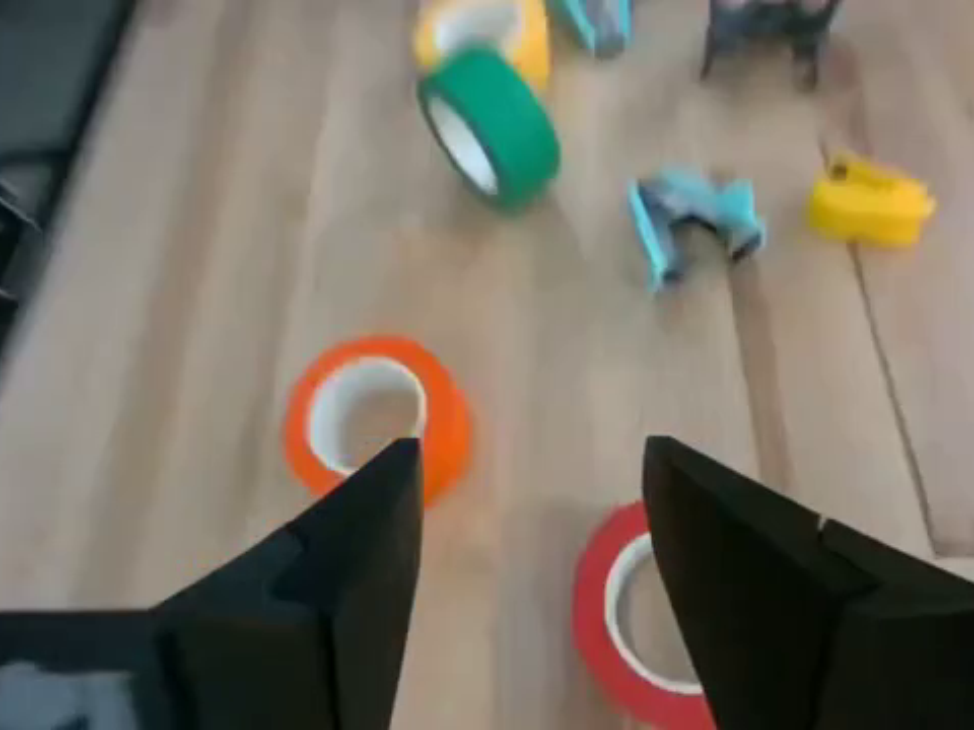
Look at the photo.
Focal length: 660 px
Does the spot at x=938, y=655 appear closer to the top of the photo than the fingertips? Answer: Nope.
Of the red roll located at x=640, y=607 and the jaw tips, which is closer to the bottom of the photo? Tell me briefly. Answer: The red roll located at x=640, y=607 is nearer the bottom of the photo than the jaw tips.
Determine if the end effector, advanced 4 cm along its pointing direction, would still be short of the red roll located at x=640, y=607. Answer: Yep.
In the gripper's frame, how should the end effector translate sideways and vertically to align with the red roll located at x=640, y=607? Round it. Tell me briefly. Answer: It's 4 cm right and 8 cm down.
